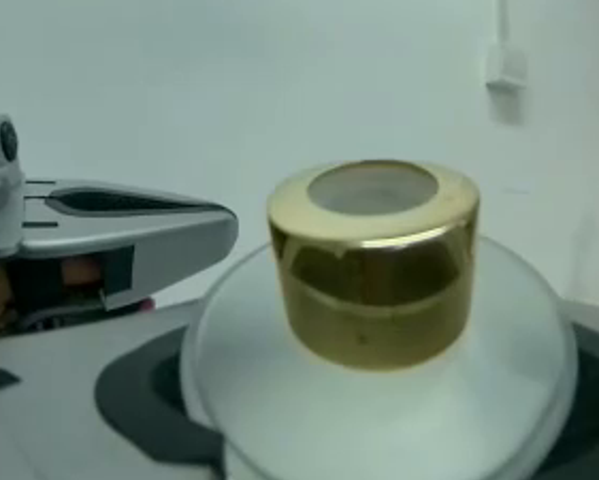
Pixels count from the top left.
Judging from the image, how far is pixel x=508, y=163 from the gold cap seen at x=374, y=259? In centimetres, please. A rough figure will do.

66

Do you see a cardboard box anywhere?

no

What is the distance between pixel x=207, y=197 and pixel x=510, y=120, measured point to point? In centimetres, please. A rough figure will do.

60

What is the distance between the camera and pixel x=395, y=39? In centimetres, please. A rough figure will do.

46

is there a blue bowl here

no

